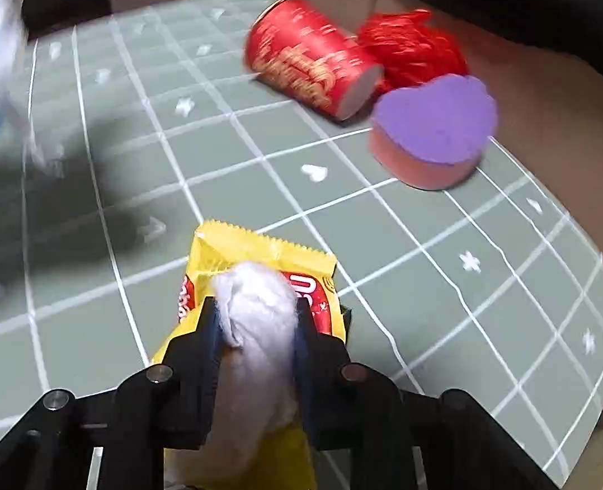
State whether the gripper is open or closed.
The gripper is partly open, with its fingers on either side of a crumpled white item.
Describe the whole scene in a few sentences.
A black gripper is reaching over a grey-green surface patterned with white lines, stars and hearts, with a crumpled white item between its fingers and a yellow and red wrapper right by it. Farther back are a red can lying on its side, a shiny crumpled red wrapper and a purple and pink object. A brownish surface is visible beyond the edge of the patterned one.
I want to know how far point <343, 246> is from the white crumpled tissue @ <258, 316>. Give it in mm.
82
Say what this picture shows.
It shows a black gripper at a crumpled white item and a yellow wrapper on a patterned grey-green surface, with a red can, a crumpled red wrapper and a purple and pink object behind them.
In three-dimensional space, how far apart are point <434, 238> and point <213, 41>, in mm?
267
